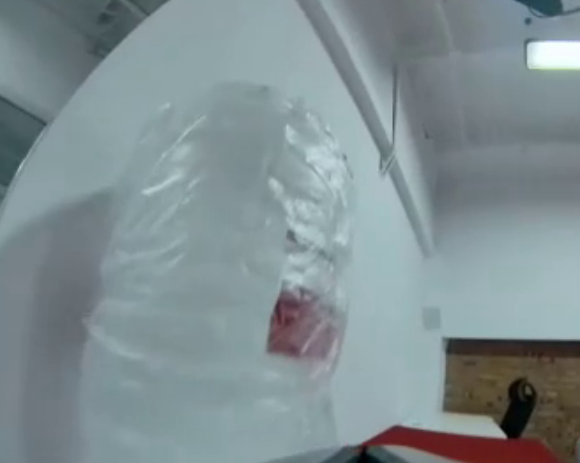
Between point [538, 235] and the bottle at [232, 287], what's closest to the camera?
Answer: bottle at [232, 287]
Answer this for the image: point [428, 400] closer to the camera than point [450, 437]?
Answer: No.
Checking: how far is the bottle at [232, 287] from point [450, 437]? Report lengths in inches. Number only.
Answer: 51.2
Estimate how far from the lens point [480, 403] is. Report lengths in inches. Number only.
Answer: 55.6
If I drew a straight line from point [428, 400] to point [382, 437], how long would it be? Report lengths in inches. Number only.
Answer: 39.6
Figure out whether point [382, 437] or point [234, 188] is nearer the camera.
Answer: point [234, 188]
What's the camera depth reading for point [285, 361]? Report lengths in inches. Number only.
Answer: 7.4
